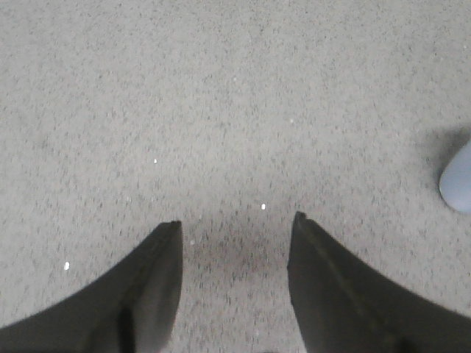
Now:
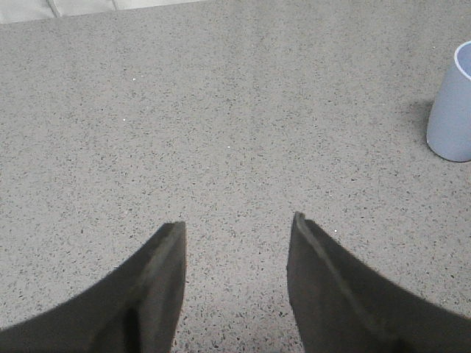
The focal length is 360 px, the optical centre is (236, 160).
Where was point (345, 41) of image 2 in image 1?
[361, 35]
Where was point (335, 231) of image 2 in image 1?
hidden
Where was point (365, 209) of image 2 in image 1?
hidden
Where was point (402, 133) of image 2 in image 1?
[414, 175]
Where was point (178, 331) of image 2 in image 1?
out of view
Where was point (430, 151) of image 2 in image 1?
[440, 200]
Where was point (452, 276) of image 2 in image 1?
hidden
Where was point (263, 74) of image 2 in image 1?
[264, 86]
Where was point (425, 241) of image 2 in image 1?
hidden
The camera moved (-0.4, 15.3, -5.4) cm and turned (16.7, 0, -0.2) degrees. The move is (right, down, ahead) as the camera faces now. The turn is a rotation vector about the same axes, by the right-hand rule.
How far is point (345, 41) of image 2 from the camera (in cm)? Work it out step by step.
Match in image 1: (361, 35)
Lens distortion: small
Corrected for the turn = (361, 35) rotated by (-16.7, 0, 0.2) degrees = (354, 145)
Disparity in y = 145 − 41 = 104 px
Pixels from centre = 145 − 160 = -15 px
Depth = (focal length × move down − pixels from centre × move ahead) ÷ disparity = (360 × 15.3 − (-15) × (-5.4)) ÷ 104 = (5508 − 81) ÷ 104 = 5427 ÷ 104 = 52.2 cm
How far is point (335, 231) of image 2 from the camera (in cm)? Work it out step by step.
Match in image 1: hidden, so can't triangulate
Depth ≈ 33.9 cm
